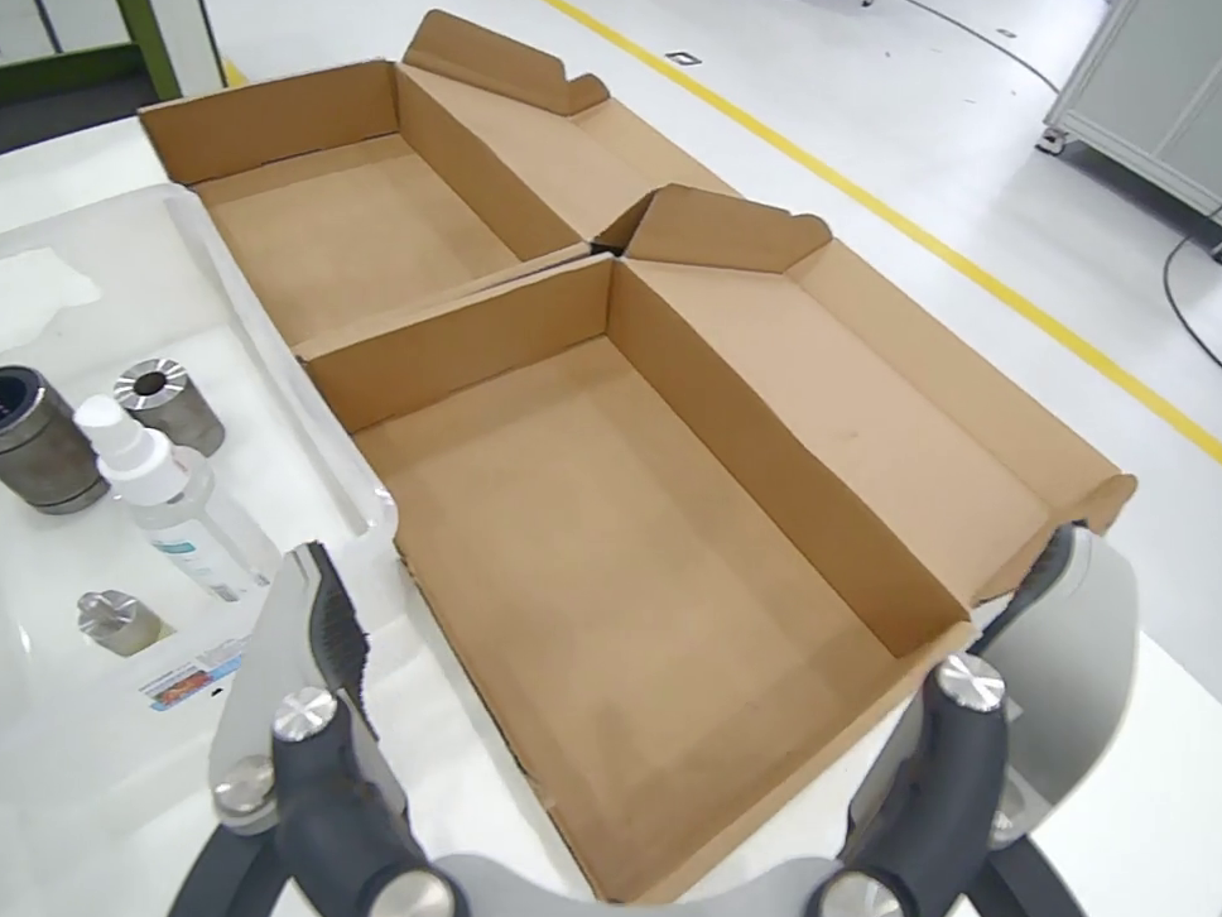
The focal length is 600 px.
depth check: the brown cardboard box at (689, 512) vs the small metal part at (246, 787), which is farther brown cardboard box
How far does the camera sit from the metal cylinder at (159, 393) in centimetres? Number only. 32.6
